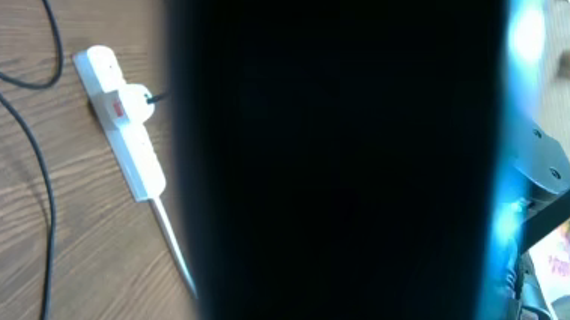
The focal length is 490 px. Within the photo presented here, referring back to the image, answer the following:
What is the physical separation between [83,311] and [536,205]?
1.590 feet

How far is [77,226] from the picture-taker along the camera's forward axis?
0.568m

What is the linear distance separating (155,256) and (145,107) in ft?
0.668

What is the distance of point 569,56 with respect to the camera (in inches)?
35.18

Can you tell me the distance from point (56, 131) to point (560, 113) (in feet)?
2.875

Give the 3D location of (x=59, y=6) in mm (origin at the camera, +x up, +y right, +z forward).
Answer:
(190, -278, 653)

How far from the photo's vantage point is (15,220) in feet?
1.622

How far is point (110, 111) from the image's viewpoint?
2.117ft

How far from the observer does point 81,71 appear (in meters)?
0.644

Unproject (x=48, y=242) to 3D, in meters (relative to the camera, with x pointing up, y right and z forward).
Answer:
(-0.086, -0.240, 0.525)

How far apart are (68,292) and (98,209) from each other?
114 mm

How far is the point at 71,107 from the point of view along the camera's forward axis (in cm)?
61.8

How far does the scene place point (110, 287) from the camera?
0.591 m

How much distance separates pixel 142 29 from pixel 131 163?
275 millimetres

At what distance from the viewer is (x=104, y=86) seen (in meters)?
0.645

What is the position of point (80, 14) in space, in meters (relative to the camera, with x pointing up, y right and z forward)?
(0.192, -0.267, 0.689)

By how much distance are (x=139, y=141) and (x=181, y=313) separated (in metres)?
0.250

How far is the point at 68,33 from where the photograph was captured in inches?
25.70

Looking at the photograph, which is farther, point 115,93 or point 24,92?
point 115,93
